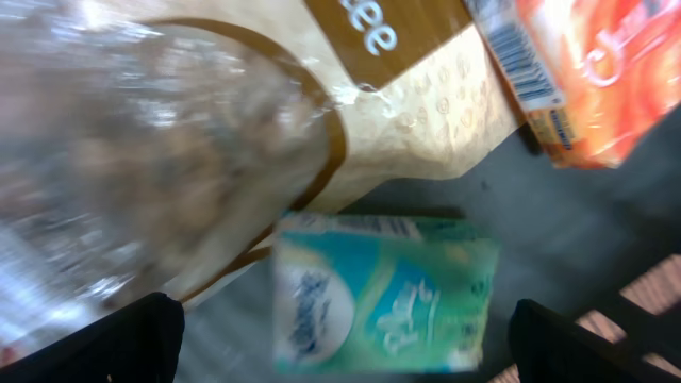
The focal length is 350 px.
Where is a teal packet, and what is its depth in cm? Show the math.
Location: (384, 277)
Edge pixels: (274, 292), (488, 300)
Span in the image = √((488 - 274)² + (300 - 292)²) = 214 px
Physical span ≈ 7.1 cm
Depth = focal length · physical span / span in the image = 350 · 7.1 / 214 = 11.6 cm
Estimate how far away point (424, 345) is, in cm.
11.7
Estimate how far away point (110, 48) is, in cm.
8.8
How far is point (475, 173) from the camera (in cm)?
13.1
